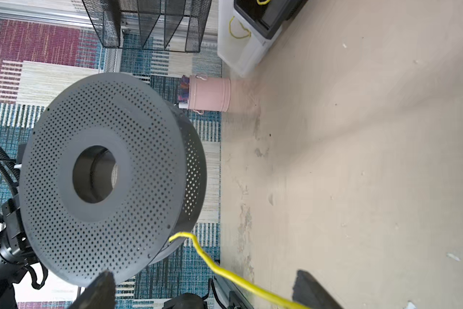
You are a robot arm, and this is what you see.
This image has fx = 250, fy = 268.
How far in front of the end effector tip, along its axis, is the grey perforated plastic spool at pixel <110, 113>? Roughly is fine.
Roughly 17 cm
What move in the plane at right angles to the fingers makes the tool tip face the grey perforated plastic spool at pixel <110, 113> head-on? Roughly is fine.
9 cm left, 1 cm up
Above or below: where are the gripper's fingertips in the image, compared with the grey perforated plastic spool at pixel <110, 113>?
Below
